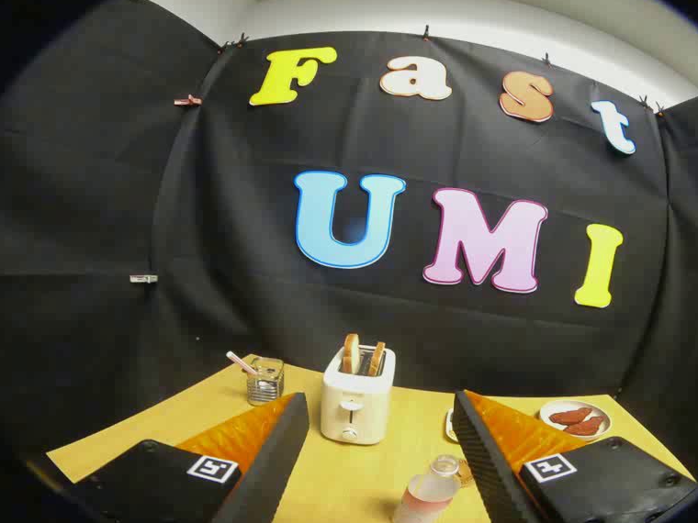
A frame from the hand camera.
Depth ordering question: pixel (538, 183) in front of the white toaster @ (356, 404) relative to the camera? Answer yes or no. no
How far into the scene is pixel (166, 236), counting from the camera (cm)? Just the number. 85
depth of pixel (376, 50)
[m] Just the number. 0.85
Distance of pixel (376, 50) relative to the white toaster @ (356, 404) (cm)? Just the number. 124
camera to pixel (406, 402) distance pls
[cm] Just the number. 65
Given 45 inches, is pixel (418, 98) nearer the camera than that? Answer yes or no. yes
